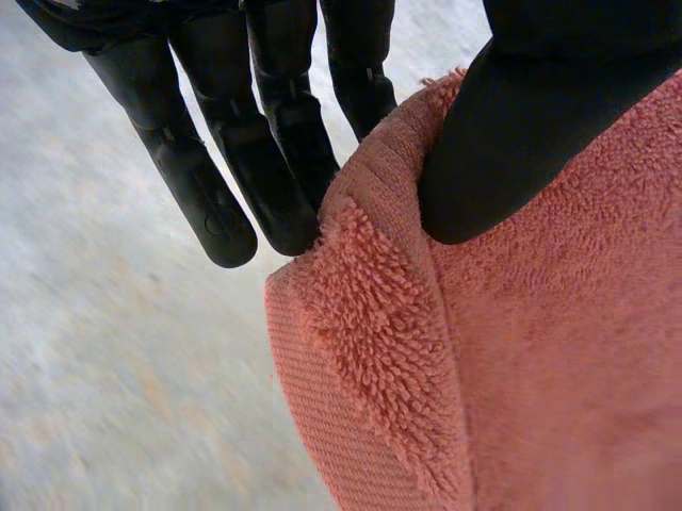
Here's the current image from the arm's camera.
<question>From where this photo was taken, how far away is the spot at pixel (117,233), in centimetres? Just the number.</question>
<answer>67.5</answer>
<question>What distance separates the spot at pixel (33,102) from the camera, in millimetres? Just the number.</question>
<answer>798</answer>
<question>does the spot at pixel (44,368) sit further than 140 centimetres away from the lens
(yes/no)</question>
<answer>No</answer>
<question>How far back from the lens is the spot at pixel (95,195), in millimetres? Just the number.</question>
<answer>707</answer>
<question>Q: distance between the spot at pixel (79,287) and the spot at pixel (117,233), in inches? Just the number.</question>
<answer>4.0</answer>
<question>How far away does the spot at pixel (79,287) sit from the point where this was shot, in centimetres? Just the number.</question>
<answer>63.5</answer>
